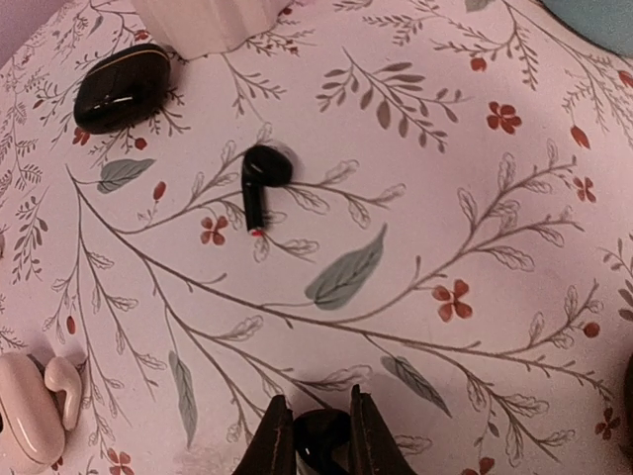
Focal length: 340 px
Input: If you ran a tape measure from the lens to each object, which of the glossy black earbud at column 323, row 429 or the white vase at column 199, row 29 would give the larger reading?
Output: the white vase
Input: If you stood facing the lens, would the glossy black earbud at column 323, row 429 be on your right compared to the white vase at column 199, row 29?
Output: no
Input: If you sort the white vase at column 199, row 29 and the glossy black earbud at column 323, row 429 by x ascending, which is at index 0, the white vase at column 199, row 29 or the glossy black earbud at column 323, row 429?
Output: the white vase
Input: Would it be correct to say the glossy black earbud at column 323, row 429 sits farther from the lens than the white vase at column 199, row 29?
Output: no
